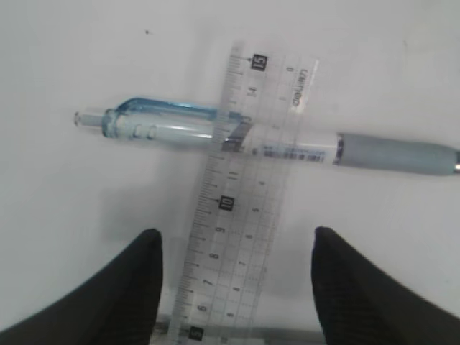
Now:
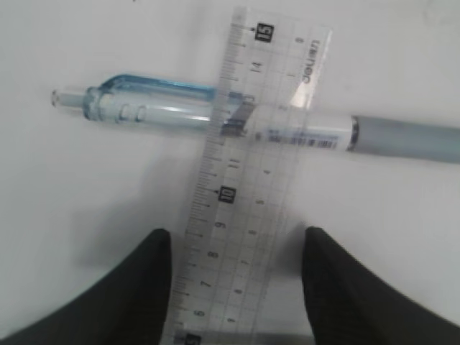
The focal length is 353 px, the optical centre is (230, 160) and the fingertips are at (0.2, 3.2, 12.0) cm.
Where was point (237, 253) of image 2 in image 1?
[235, 255]
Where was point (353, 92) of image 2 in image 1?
[339, 112]
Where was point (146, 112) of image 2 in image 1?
[156, 131]
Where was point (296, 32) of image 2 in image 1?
[287, 62]
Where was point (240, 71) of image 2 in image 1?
[238, 95]
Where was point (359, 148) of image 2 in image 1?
[344, 162]
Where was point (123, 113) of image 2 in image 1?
[136, 131]
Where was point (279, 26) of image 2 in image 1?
[272, 57]
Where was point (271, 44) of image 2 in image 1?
[265, 73]
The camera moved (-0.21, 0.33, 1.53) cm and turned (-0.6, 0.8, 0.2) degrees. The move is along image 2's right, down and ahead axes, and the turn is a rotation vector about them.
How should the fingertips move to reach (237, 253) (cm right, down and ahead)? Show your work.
In image 1: (235, 255)
Lens distortion: small
With the camera's turn undone = (235, 255) rotated by (0.6, -0.8, -0.2) degrees = (230, 251)
Disparity in x = 230 - 237 = -7 px, too small to triangulate
Depth ≈ 11.8 cm
Right of the camera = (x - centre x) × depth / focal length = (237 - 230) × 11.8 / 353 = 0.2 cm
Down from the camera = (y - centre y) × depth / focal length = (253 - 160) × 11.8 / 353 = 3.1 cm
From the fingertips = (right, down, depth) - fingertips = (0.2, 3.1, 11.8) - (0.2, 3.2, 12.0) = (0.0, -0.1, -0.2) cm
Between the fingers? yes
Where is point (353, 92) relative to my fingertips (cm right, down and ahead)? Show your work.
In image 1: (339, 112)
Lens distortion: small
With the camera's turn undone = (339, 112) rotated by (0.6, -0.8, -0.2) degrees = (334, 108)
Disparity in x = 334 - 353 = -19 px
Pixels from centre = 334 - 230 = 104 px
Depth = (focal length × move right - pixels from centre × move ahead) / disparity = (353 × (-0.21) - 104 × 1.53) / (-19) = (-74.13 - 159.12) / (-19) = -233.25 / (-19) = 12.3 cm
Right of the camera = (x - centre x) × depth / focal length = (353 - 230) × 12.3 / 353 = 4.3 cm
Down from the camera = (y - centre y) × depth / focal length = (92 - 160) × 12.3 / 353 = -2.4 cm
From the fingertips = (right, down, depth) - fingertips = (4.3, -2.4, 12.3) - (0.2, 3.2, 12.0) = (4.1, -5.6, 0.3) cm
Between the fingers? no
